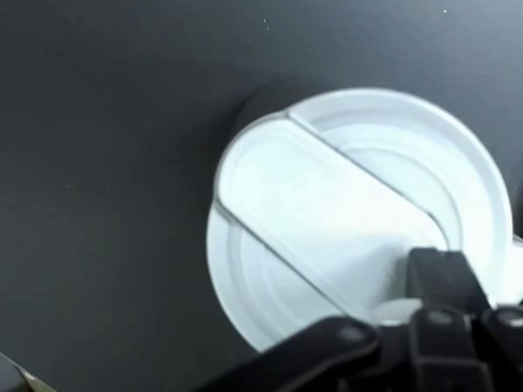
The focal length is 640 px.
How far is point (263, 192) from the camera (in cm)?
17.0
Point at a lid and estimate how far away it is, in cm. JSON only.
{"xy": [358, 177], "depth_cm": 17.2}
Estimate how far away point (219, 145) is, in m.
0.397
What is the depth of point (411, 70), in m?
0.401
